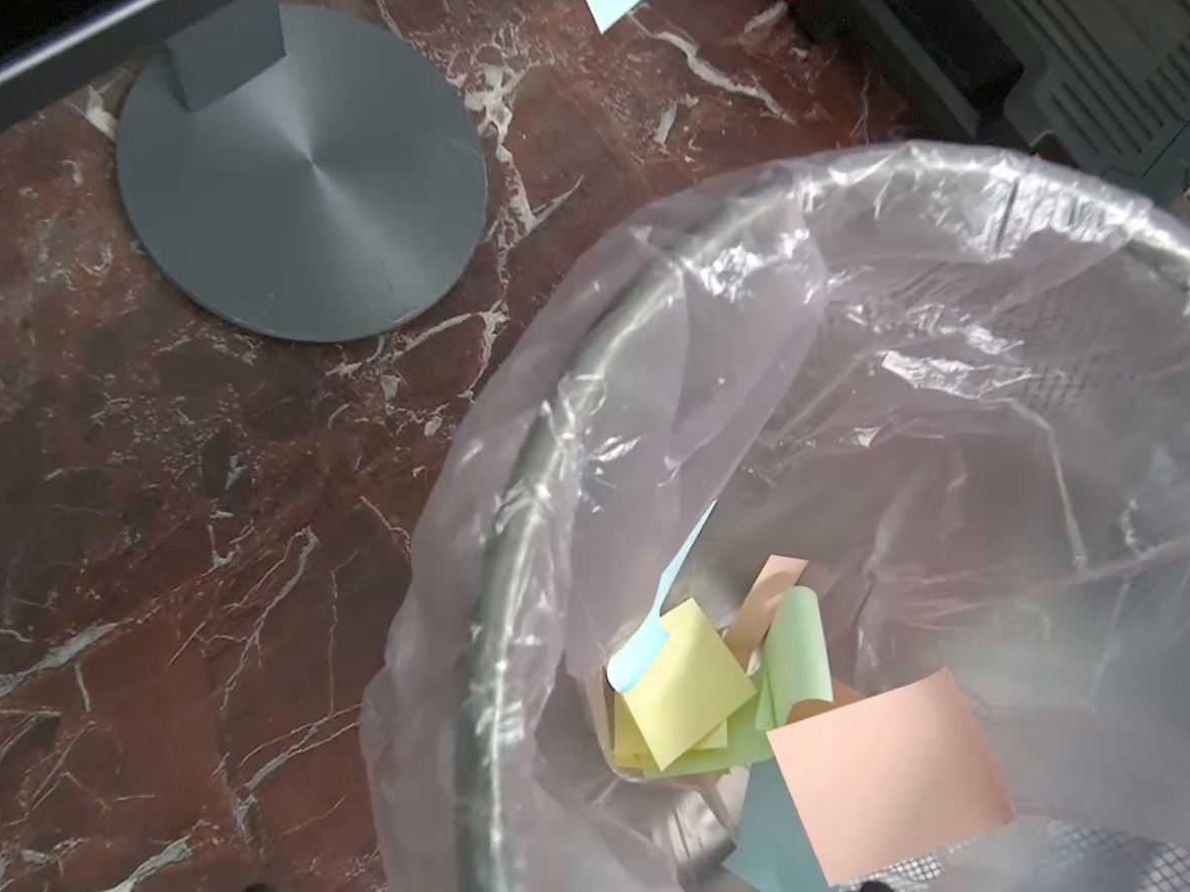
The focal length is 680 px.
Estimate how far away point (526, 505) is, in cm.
10.8
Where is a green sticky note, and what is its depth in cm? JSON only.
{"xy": [798, 647], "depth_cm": 29.0}
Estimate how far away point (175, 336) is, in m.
0.36
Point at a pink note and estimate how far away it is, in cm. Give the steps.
Location: (885, 765)
Endpoints: (798, 811), (984, 741)
Apparent span = √((984 − 798)² + (811 − 741)²) = 199 px
Real span ≈ 7.1 cm
Distance from the camera = focal length × real span / apparent span = 680 × 7.1 / 199 = 24.3 cm
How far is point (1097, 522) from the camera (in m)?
0.21
